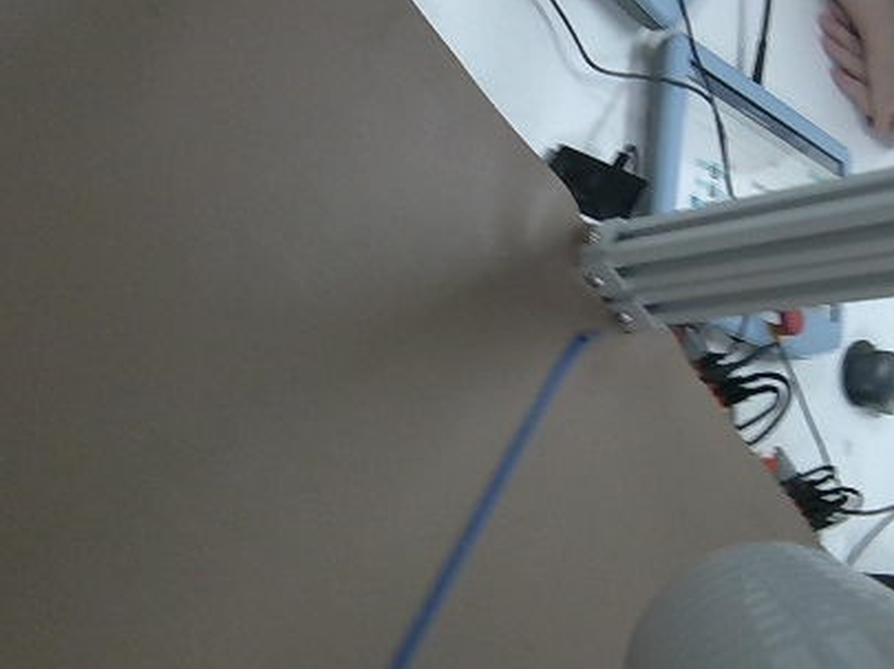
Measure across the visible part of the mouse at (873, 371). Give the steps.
Physical size ≈ 6.3 cm
Edge pixels: (860, 407), (882, 349)
Apparent size = √((882 − 860)² + (407 − 349)²) = 62 px
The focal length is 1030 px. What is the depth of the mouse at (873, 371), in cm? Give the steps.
Depth = focal length × physical size / apparent size = 1030 × 6.3 / 62 = 104.7 cm
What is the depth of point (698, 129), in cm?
83.2
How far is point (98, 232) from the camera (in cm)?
38.6
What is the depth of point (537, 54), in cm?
73.8
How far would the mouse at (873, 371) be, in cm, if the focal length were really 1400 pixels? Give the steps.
Depth = focal length × physical size / apparent size = 1400 × 6.3 / 62 = 142.3 cm
